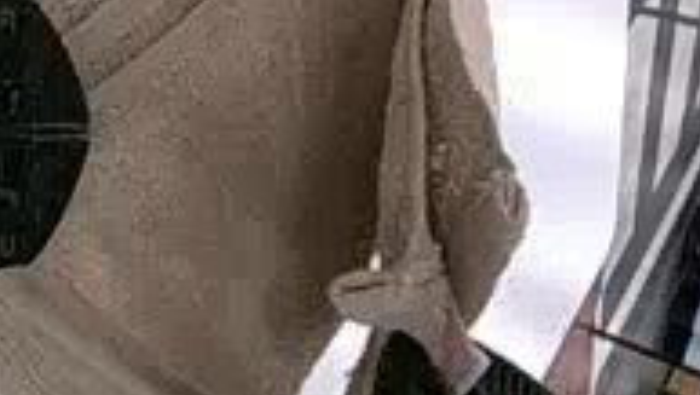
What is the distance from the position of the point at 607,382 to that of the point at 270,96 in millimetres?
6323

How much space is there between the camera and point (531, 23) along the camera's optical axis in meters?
0.47

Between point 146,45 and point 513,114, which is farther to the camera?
point 513,114

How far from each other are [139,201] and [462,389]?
10.0 centimetres

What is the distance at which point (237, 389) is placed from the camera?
9.94 inches

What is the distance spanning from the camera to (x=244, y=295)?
0.814ft

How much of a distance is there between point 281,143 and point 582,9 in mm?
365

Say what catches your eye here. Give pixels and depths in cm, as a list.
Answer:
- towel (212, 117): 22.4 cm

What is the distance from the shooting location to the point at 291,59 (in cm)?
23.4

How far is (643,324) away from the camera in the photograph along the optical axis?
7.05m

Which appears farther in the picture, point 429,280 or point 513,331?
point 513,331

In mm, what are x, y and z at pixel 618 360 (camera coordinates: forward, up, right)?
(6152, -1245, 2060)

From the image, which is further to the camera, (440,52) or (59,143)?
(440,52)

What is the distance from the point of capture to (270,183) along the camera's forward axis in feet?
0.80

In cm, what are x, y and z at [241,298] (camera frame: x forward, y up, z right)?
(24.8, -3.1, -3.4)

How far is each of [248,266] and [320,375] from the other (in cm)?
16.5

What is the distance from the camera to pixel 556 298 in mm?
765

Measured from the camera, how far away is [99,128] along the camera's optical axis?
20.5cm
